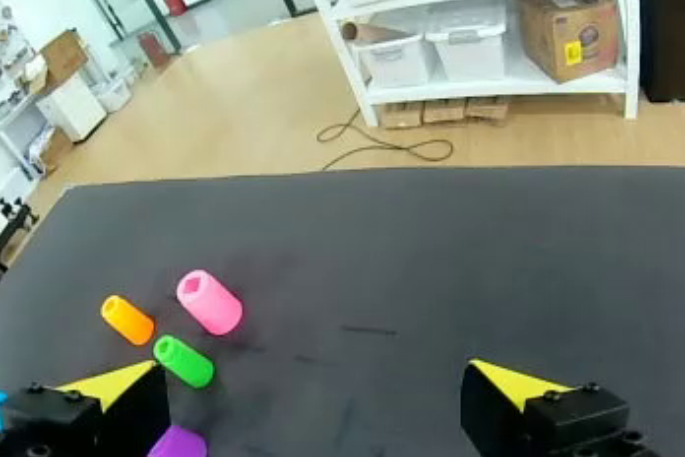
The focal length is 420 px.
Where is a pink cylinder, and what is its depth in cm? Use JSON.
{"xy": [199, 290], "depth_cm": 33.8}
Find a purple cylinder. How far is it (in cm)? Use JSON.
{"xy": [182, 448], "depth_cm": 26.3}
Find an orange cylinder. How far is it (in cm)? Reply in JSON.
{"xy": [121, 314], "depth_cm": 37.1}
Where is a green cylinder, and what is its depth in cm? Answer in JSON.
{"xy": [186, 363], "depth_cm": 31.6}
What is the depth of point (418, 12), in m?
1.452
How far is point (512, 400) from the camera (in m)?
0.085
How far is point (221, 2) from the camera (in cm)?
351.4
